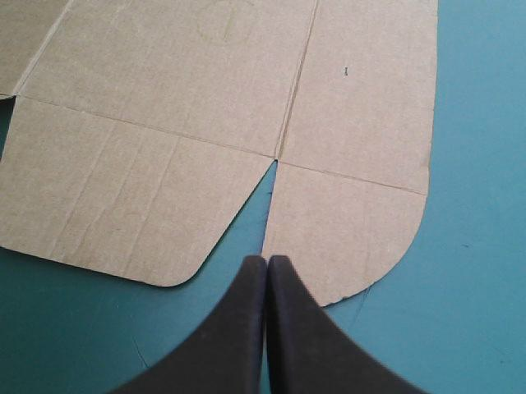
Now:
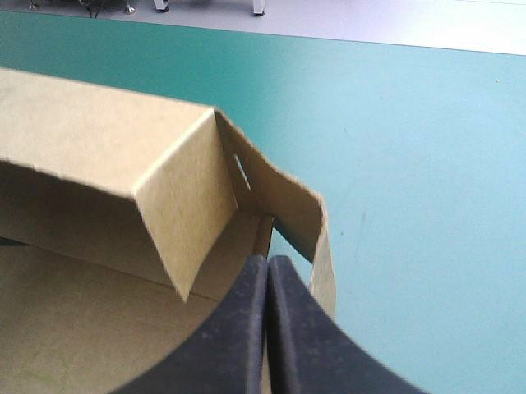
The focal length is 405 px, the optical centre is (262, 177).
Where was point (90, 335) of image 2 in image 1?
out of view
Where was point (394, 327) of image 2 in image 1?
[411, 116]
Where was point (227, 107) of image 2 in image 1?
out of view
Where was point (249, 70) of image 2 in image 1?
out of view
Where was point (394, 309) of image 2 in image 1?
[411, 96]
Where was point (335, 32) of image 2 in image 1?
out of view
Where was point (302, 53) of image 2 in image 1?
out of view
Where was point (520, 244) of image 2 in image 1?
out of view
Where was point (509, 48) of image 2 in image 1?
out of view
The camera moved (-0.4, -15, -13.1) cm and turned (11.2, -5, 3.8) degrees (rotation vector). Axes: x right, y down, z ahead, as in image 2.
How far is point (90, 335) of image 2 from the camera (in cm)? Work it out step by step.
Same point in image 1: out of view, so can't triangulate
Depth by eye ≈ 40.4 cm
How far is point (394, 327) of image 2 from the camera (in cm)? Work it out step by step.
Same point in image 1: (411, 116)
Lens distortion: small
Corrected for the turn = (411, 116) rotated by (-11.2, 5, -3.8) degrees = (449, 184)
Parallax in y = 184 − 327 = -143 px
Pixels from centre = 184 − 177 = 7 px
Depth = (focal length × move down − pixels from centre × move ahead) ÷ parallax = (405 × (-15) − 7 × (-13.1)) ÷ (-143) = (-6075 − (-91.7)) ÷ (-143) = -5983.3 ÷ (-143) = 41.8 cm
